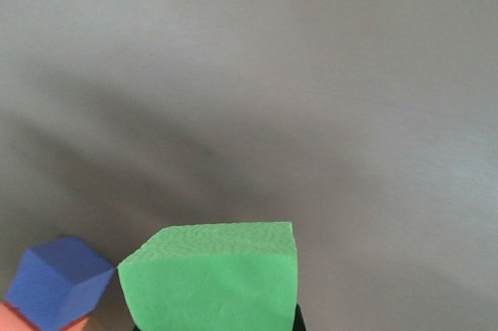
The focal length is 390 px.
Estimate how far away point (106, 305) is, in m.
0.396
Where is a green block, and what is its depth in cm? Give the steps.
Position in the image: (209, 289)
Opposite edges: (137, 324), (292, 318)
Span in pixels = √((292 - 137)² + (324 - 318)²) = 155 px
True span ≈ 5.3 cm
Distance from the camera = focal length × true span / span in pixels = 390 × 5.3 / 155 = 13.3 cm
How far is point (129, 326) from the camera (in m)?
0.390
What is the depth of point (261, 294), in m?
0.126
